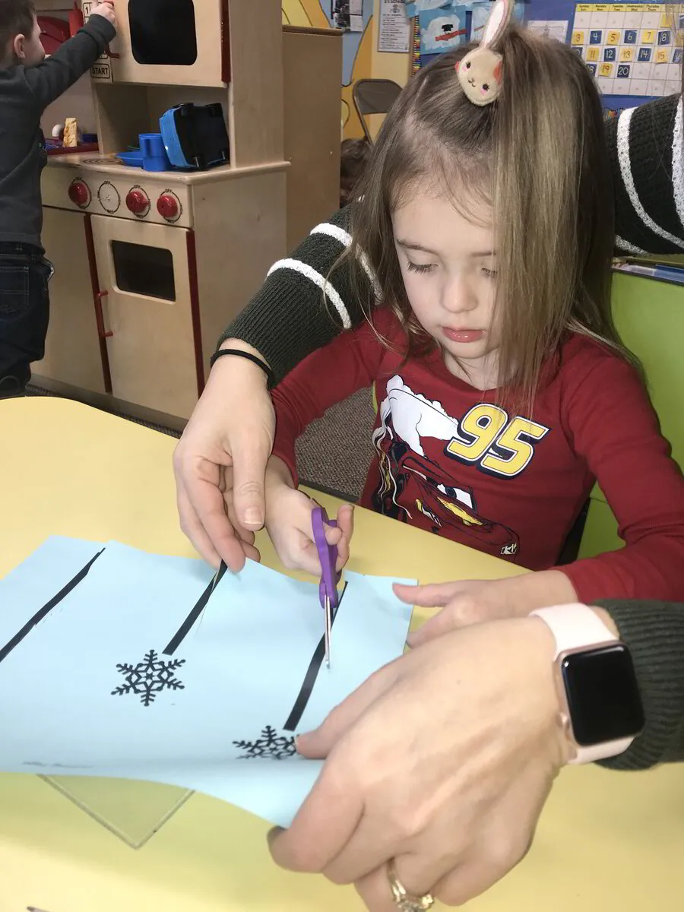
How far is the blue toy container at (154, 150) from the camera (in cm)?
165.3
